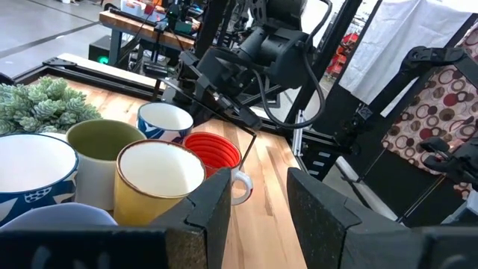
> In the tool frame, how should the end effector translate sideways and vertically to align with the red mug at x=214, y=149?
51 mm to the left; 93 mm down.
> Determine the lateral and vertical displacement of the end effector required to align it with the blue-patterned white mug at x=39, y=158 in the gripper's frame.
204 mm to the left; 43 mm down.
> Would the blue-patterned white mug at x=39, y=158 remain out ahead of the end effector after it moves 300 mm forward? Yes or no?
No.
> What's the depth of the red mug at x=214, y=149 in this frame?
Around 377 mm.
